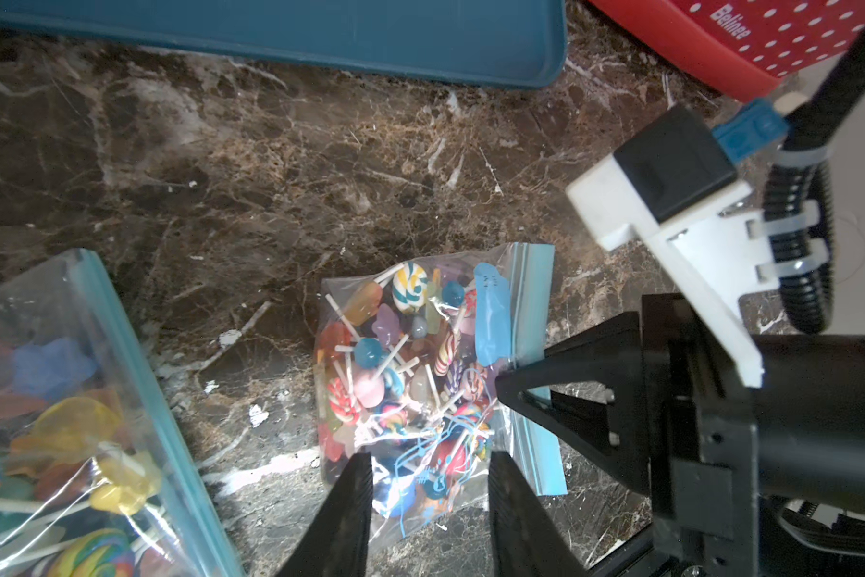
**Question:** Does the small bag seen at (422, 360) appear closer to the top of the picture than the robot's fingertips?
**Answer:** yes

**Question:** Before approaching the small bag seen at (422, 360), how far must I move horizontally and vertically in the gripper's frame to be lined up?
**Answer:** left: 0.4 cm and down: 2.3 cm

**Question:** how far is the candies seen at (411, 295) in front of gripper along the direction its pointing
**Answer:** 8.7 cm

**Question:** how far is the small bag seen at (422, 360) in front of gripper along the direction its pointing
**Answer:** 7.7 cm

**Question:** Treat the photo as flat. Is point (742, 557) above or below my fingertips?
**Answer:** below

